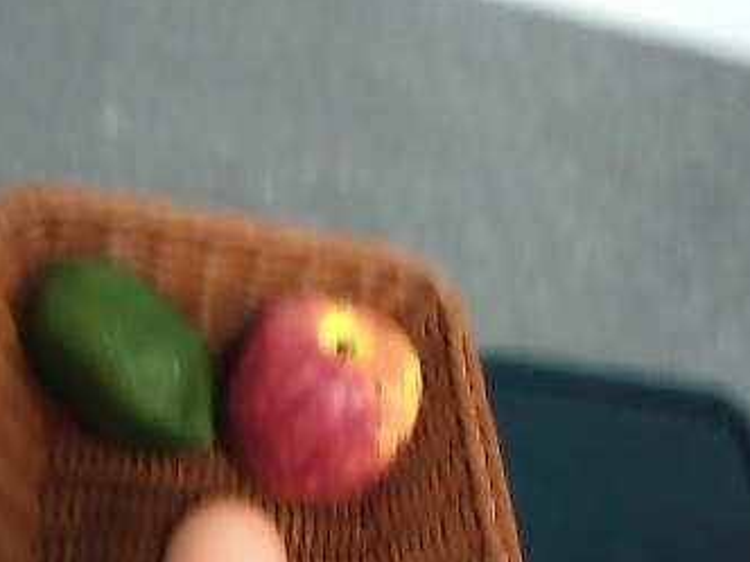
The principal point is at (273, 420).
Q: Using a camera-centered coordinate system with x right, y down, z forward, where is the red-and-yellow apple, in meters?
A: (0.018, -0.012, 0.354)
